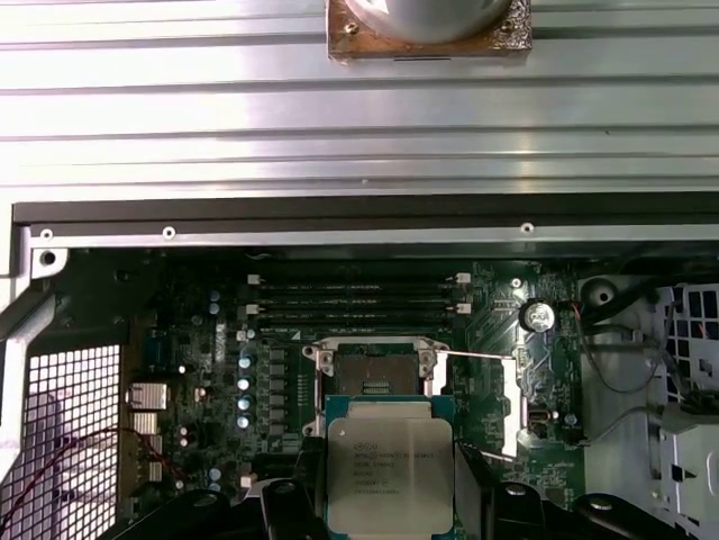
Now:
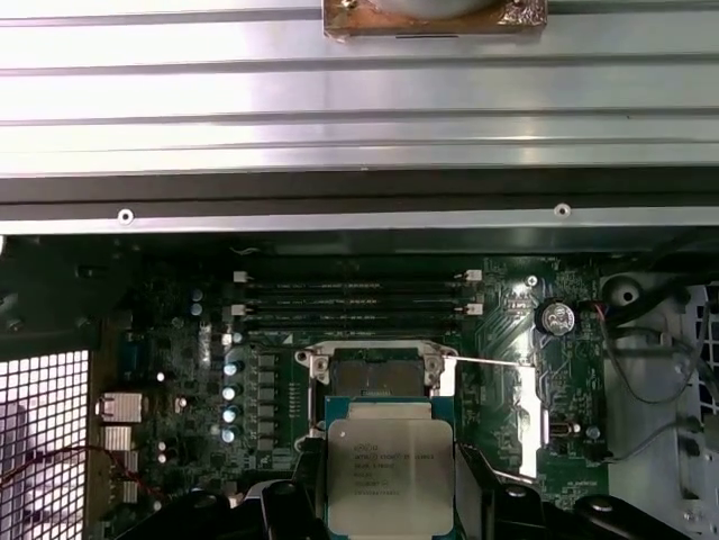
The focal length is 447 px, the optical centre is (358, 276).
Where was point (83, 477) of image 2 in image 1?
[116, 457]
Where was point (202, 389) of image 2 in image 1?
[219, 380]
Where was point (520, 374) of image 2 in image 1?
[503, 366]
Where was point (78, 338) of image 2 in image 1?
[111, 334]
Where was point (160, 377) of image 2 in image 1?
[181, 369]
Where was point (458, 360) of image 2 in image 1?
[449, 354]
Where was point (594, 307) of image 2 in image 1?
[572, 307]
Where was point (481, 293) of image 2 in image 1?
[470, 293]
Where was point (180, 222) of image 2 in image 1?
[213, 237]
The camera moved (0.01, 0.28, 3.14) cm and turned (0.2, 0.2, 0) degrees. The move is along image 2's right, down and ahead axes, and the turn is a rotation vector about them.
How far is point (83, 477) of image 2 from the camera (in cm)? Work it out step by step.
Match in image 1: (116, 457)
Lens distortion: small
Corrected for the turn = (116, 457) rotated by (-0.2, -0.2, 0) degrees = (114, 459)
Parallax in x = 114 - 83 = 31 px
Pixels from centre = 114 - 358 = -244 px
Depth = (focal length × move right - pixels from centre × move ahead) / parallax = (447 × 0.01 - (-244) × 3.14) / 31 = (4.47 - (-766.16)) / 31 = 770.63 / 31 = 24.9 cm
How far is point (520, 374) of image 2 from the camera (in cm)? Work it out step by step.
Match in image 1: (503, 366)
Lens distortion: small
Corrected for the turn = (503, 366) rotated by (-0.2, -0.2, 0) degrees = (501, 368)
Parallax in x = 501 - 520 = -19 px
Pixels from centre = 501 - 358 = 143 px
Depth = (focal length × move right - pixels from centre × move ahead) / parallax = (447 × 0.01 - 143 × 3.14) / (-19) = (4.47 - 449.02) / (-19) = -444.55 / (-19) = 23.4 cm
